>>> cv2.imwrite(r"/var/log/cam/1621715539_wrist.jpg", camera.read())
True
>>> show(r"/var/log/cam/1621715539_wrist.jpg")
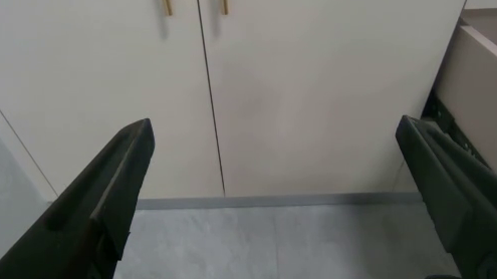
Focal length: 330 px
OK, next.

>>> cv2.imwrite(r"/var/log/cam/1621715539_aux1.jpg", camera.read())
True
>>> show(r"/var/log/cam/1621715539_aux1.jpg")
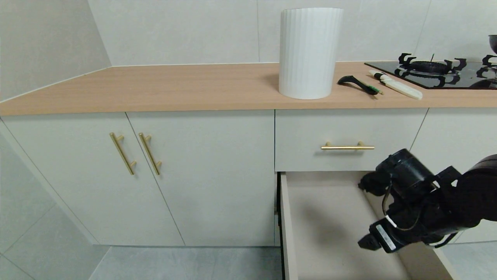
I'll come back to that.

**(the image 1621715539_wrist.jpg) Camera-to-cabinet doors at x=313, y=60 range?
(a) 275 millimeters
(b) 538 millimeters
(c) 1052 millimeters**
(b)

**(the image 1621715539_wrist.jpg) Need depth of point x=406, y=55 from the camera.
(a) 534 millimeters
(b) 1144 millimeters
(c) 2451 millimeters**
(a)

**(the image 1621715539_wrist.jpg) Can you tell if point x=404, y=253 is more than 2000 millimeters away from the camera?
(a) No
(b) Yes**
(a)

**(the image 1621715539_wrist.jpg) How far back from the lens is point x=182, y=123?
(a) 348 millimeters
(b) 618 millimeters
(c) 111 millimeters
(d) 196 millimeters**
(b)

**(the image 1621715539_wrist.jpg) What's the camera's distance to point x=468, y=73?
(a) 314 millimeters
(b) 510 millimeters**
(b)

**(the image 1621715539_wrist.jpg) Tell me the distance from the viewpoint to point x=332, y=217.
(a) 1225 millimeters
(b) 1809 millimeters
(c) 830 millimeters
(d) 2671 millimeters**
(c)

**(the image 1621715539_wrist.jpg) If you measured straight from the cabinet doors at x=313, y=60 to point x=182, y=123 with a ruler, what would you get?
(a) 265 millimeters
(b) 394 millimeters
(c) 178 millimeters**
(a)

